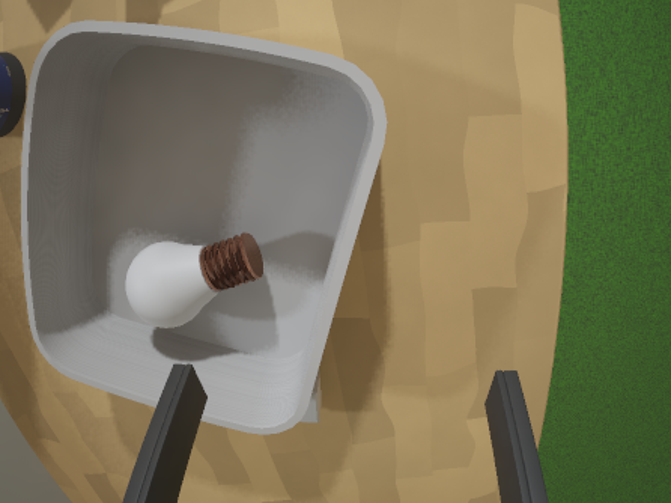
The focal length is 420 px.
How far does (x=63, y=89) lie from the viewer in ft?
0.55

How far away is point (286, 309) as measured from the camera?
0.820ft

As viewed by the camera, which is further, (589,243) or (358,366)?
(589,243)

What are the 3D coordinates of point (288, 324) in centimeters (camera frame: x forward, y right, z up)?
(25.3, -3.0, -4.5)

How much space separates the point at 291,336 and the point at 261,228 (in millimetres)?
72

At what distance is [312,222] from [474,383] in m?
0.16

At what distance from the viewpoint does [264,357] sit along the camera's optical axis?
0.857 ft

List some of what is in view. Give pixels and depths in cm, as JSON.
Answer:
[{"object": "bulb", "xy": [188, 277], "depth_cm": 20.2}, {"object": "bin", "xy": [193, 181], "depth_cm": 22.5}]

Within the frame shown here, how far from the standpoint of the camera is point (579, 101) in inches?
31.09

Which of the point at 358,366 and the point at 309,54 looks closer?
the point at 309,54

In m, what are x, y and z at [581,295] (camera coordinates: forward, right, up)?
(0.951, 0.643, -0.106)

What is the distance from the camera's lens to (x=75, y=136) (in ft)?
0.63

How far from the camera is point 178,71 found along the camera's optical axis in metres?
0.20

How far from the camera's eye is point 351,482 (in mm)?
307

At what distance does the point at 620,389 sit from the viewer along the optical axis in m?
1.05

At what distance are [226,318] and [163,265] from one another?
2.62 inches

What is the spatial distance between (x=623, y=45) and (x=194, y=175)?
3.306 feet
